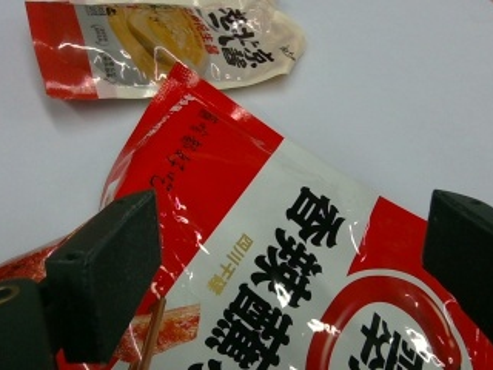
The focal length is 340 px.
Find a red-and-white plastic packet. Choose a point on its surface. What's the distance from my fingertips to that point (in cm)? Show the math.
Where the fingertips would meet: at (289, 204), depth ≈ 11.2 cm
Red-and-white plastic packet: at (110, 43), depth ≈ 16.9 cm
Forward = object depth − fingertip depth = 16.9 − 11.2 = 5.7 cm
Right of the fingertips ≈ -8.6 cm
Down from the fingertips ≈ -7.8 cm
Total distance = √(forward² + right² + down²) = √(5.7² + (-8.6)² + (-7.8)²) = 12.9 cm
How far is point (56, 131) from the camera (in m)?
0.158
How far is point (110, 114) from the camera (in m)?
0.170
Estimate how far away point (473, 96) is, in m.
0.245
